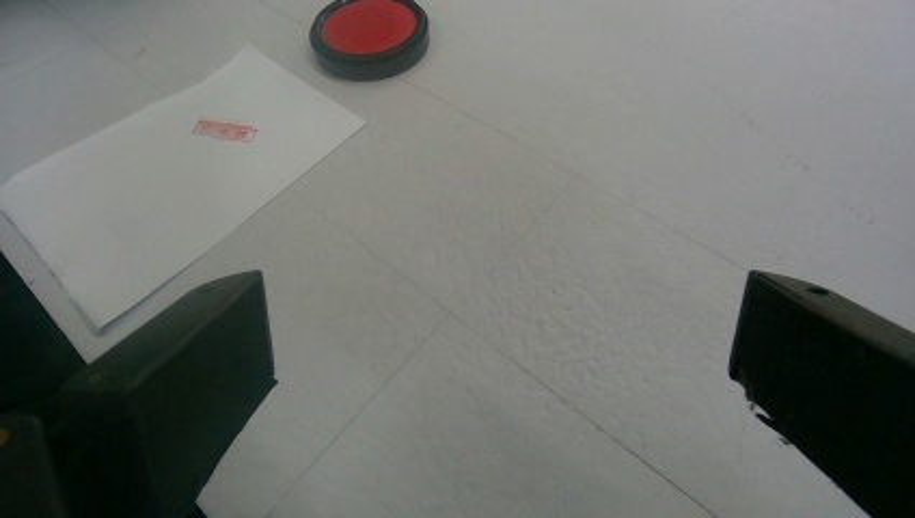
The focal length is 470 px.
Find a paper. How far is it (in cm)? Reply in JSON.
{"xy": [128, 201], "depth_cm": 22.5}
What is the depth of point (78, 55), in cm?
28.5
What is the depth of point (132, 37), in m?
0.29
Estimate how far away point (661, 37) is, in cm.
27.3
